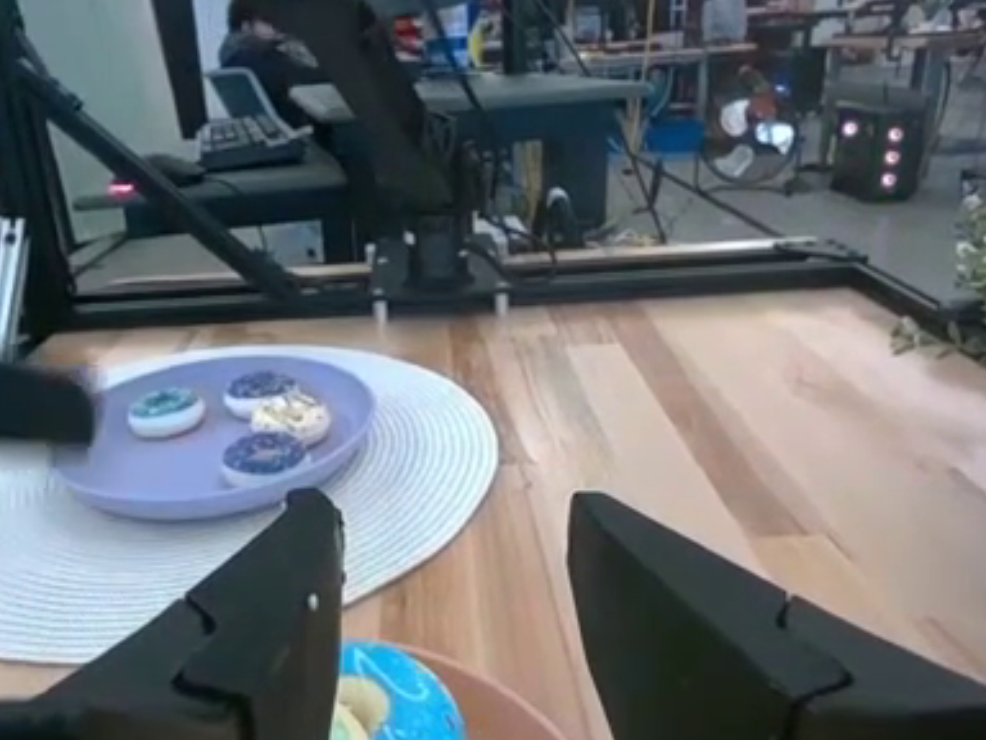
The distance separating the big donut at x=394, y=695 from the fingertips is 0.181 metres.
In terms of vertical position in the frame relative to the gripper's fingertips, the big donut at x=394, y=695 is further down.
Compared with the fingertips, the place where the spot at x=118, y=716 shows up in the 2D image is lower.
